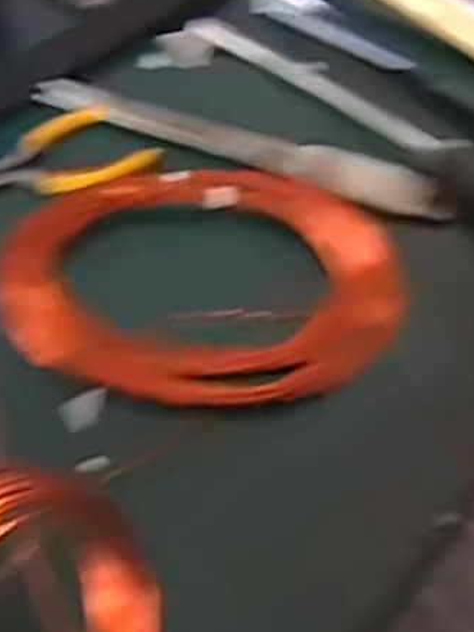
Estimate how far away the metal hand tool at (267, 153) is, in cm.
46.5
